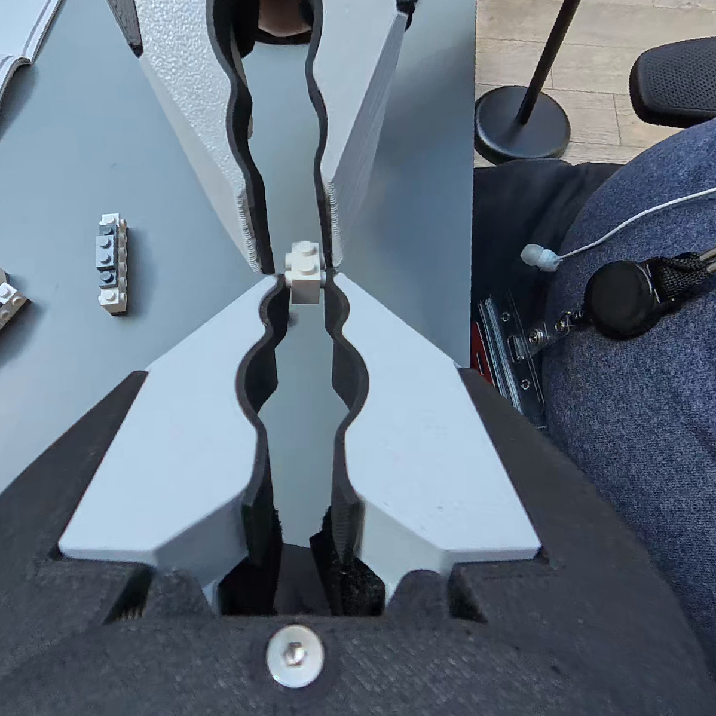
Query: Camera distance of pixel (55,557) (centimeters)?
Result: Pixel (55,557) sits about 6.2 centimeters away.
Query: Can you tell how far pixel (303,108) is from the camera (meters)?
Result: 0.261 meters or so.
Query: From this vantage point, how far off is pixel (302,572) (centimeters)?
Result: 18.6 centimeters from the camera.
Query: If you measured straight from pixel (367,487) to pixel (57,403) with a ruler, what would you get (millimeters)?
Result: Somewhere around 187 millimeters.
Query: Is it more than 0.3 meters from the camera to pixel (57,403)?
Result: no
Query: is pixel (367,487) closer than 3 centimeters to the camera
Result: no
